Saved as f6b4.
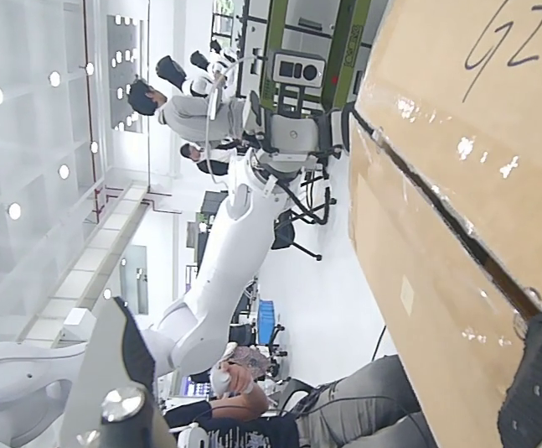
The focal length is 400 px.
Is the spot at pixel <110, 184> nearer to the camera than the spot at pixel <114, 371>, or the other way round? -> spot at pixel <114, 371>
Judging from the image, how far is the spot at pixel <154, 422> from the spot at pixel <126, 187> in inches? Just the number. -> 276.0
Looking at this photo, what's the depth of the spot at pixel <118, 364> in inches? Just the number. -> 3.8
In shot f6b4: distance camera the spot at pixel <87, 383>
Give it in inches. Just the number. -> 3.7
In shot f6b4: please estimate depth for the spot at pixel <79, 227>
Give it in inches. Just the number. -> 252.1
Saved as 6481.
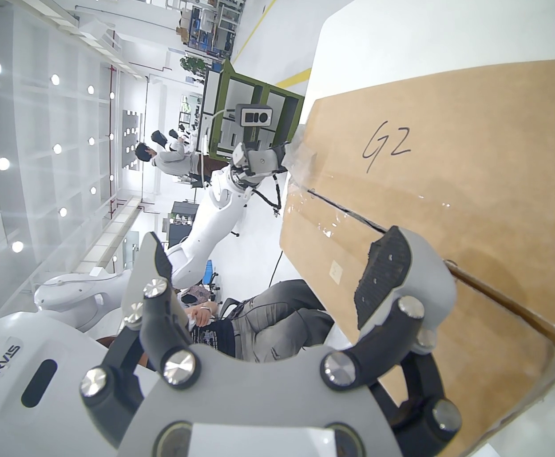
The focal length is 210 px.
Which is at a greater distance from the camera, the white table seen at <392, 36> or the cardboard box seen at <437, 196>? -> white table
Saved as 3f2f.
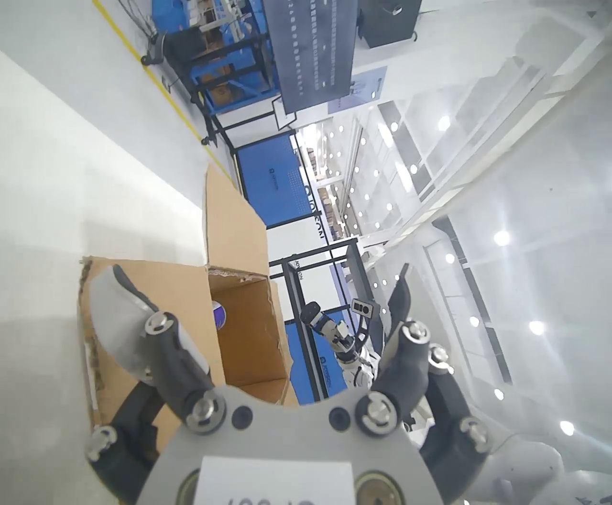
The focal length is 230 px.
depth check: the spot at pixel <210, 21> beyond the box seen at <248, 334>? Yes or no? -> Yes
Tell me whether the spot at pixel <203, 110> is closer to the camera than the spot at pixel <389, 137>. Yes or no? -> Yes
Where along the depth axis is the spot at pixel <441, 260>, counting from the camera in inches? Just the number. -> 202.4
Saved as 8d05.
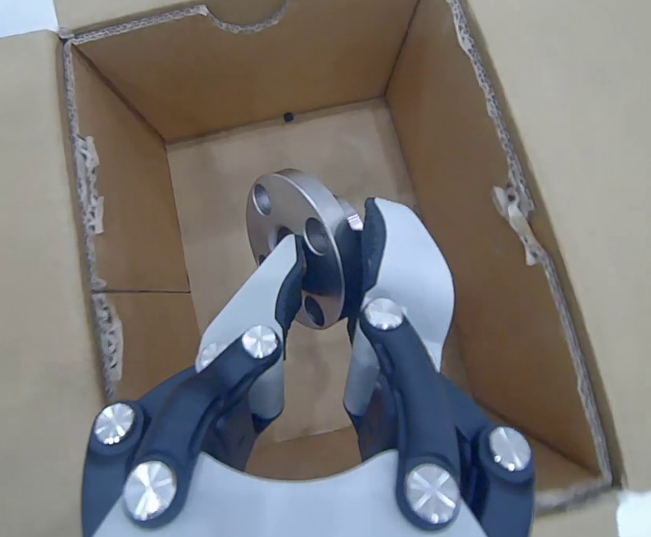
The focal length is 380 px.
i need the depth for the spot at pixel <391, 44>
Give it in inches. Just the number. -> 10.7
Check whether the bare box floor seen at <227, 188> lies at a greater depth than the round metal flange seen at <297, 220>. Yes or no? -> Yes
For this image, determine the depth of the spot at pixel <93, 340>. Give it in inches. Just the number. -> 7.0
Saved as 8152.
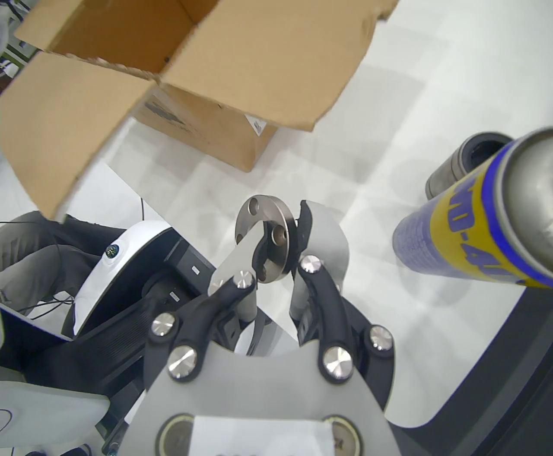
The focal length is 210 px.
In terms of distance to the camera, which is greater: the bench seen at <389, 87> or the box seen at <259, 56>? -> bench
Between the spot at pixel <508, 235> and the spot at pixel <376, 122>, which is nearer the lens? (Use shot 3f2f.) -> spot at pixel <508, 235>
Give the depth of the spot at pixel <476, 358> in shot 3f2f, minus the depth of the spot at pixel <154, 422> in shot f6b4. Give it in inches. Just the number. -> 177.4
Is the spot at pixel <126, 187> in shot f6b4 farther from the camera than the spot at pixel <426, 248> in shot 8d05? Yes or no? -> Yes
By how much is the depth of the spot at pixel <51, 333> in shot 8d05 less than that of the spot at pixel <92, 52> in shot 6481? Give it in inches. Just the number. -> 167.6
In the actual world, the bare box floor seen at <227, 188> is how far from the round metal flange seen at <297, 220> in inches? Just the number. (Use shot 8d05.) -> 9.2
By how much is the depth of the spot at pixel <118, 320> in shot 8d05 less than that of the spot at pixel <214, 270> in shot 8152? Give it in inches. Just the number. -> 18.1
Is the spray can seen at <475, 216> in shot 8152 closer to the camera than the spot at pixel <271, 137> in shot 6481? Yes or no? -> Yes
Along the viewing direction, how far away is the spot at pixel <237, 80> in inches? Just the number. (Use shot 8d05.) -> 10.7
